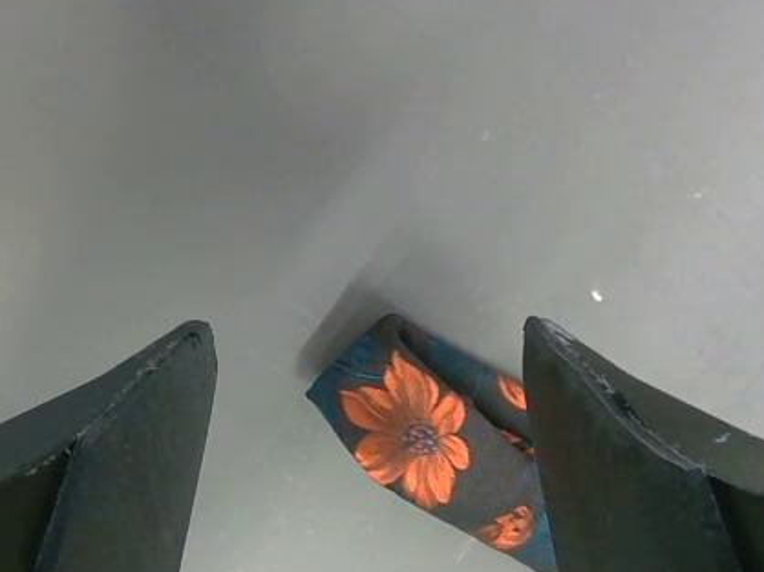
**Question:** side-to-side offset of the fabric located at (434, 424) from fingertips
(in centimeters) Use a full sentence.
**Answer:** Compared with the fingertips, the fabric located at (434, 424) sits off to the side by 2.0 centimeters right.

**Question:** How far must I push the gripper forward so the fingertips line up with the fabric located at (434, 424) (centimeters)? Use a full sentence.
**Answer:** Only counting the approach direction, the fabric located at (434, 424) is forward of the fingertip plane by 0.9 centimeters.

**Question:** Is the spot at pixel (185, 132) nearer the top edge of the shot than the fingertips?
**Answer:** Yes.

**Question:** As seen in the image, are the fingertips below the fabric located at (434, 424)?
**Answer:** No.

